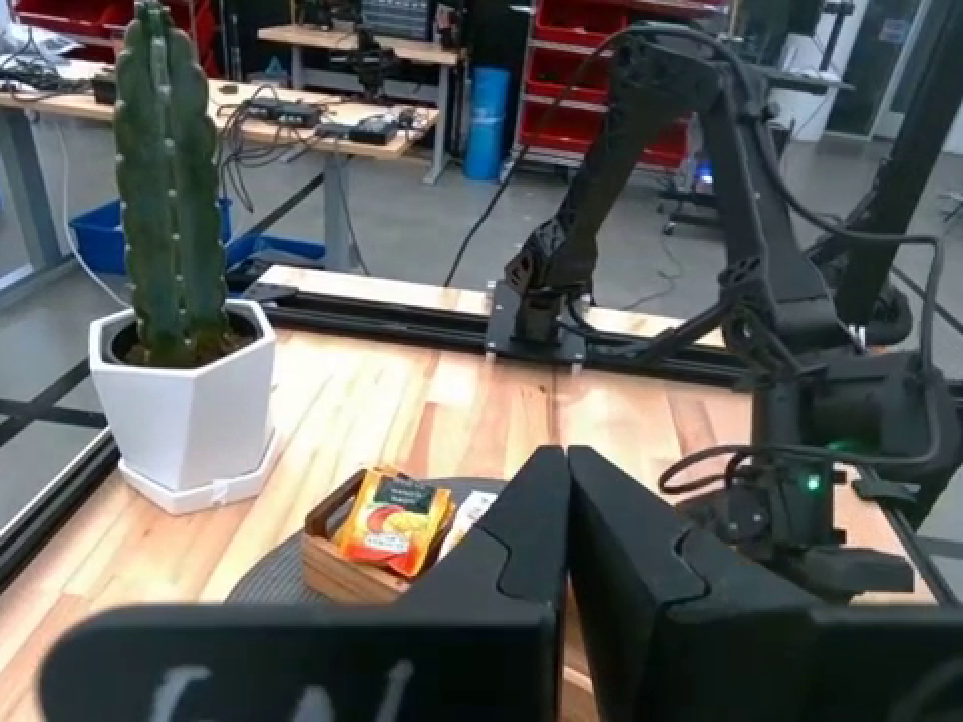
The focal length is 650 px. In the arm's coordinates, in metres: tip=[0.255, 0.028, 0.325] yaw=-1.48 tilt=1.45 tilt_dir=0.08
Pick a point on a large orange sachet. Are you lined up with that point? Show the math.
Large orange sachet: pixel (404, 508)
Spot straight below the gripper: below the image
Error right in the image ~ -0.062 m
Error up in the image ~ 0.291 m
Image right, in the arm's axes = (cos(yaw), sin(yaw)) = (cos(-1.48), sin(-1.48)) = (0.091, -0.996)
Image up, in the arm's axes = (-sin(yaw), cos(yaw)) = (0.996, 0.091)
Move = error right * image right + error up * image up = -0.062 * (0.091, -0.996) + 0.291 * (0.996, 0.091) = (0.284, 0.088) m
Goal = tip + move = (0.255, 0.028) + (0.284, 0.088) = (0.539, 0.116) m
Length of the move = sqrt(0.284**2 + 0.088**2) = 0.297 m
Lined up (within 0.02 m)? 0.297 >= 0.02, so no
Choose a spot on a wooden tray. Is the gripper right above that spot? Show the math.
Wooden tray: pixel (350, 582)
Spot straight below the gripper: below the image
Error right in the image ~ -0.092 m
Error up in the image ~ 0.247 m
Image right, in the arm's axes = (cos(yaw), sin(yaw)) = (cos(-1.48), sin(-1.48)) = (0.091, -0.996)
Image up, in the arm's axes = (-sin(yaw), cos(yaw)) = (0.996, 0.091)
Move = error right * image right + error up * image up = -0.092 * (0.091, -0.996) + 0.247 * (0.996, 0.091) = (0.238, 0.114) m
Goal = tip + move = (0.255, 0.028) + (0.238, 0.114) = (0.493, 0.142) m
Length of the move = sqrt(0.238**2 + 0.114**2) = 0.264 m
Lined up (within 0.02 m)? 0.264 >= 0.02, so no
